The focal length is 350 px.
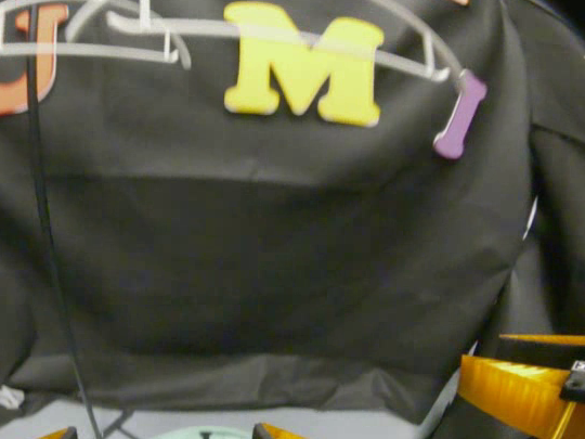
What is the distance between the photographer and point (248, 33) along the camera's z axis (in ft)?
1.84

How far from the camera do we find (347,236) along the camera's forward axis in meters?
0.73

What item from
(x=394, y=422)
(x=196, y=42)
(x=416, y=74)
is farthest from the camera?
(x=394, y=422)

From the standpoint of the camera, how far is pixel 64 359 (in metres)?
0.68

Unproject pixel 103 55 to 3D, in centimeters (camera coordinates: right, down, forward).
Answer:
(-31.1, -37.7, 52.6)

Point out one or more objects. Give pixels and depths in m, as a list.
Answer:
- grey floor (343, 437): 0.723 m

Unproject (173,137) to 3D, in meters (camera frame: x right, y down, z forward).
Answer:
(-0.205, -0.179, 0.599)

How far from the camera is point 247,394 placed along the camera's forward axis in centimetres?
75.7

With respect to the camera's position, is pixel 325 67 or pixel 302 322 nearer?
pixel 325 67

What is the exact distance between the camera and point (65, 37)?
484 mm

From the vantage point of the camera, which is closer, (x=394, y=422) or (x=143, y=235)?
(x=143, y=235)

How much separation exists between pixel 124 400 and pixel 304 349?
0.51 meters

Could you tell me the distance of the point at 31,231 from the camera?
0.58 metres

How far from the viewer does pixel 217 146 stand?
2.040 feet

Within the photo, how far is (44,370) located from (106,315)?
29.4 centimetres

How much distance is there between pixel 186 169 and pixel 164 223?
0.13m

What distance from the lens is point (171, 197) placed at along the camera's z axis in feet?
2.02

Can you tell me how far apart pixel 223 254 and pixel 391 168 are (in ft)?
1.33
